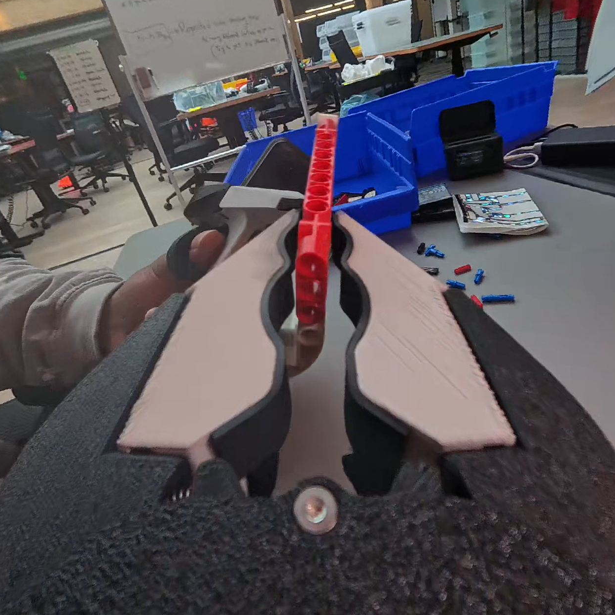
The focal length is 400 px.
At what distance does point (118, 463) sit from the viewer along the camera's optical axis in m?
0.066

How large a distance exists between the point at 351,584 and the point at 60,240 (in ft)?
14.131

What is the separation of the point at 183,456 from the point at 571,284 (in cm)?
32.9

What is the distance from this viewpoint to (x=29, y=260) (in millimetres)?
3365

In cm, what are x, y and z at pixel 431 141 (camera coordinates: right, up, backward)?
(18.8, 25.2, -55.7)

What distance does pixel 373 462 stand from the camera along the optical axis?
227mm

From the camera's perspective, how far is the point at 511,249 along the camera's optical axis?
36.1cm

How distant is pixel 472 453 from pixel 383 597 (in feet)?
0.085

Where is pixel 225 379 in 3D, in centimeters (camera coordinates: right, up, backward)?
(-1.5, -1.2, -7.7)

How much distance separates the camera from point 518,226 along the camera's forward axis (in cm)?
37.4

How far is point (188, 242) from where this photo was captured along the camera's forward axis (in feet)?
0.845

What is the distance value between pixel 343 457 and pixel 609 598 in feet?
0.642

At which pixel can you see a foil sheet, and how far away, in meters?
[498,211], 0.409 meters

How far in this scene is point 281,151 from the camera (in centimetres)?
29.2

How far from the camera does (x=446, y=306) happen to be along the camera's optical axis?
91 mm
